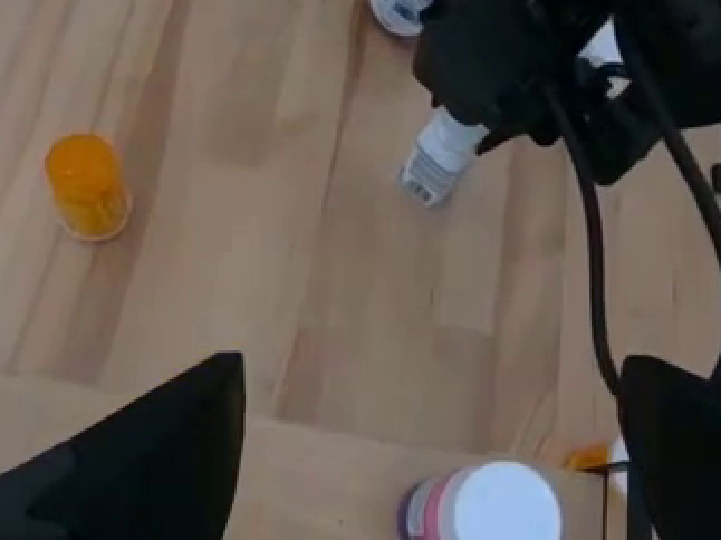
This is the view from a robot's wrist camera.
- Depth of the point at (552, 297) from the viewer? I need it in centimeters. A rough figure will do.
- 53 centimeters
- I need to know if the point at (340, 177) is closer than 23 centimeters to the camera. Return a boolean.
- false
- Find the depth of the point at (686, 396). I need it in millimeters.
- 89 millimeters
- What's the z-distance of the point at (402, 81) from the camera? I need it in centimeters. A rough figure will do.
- 57 centimeters
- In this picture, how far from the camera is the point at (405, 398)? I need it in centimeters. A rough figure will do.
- 48 centimeters
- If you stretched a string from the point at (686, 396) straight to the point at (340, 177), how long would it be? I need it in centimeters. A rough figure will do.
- 45 centimeters
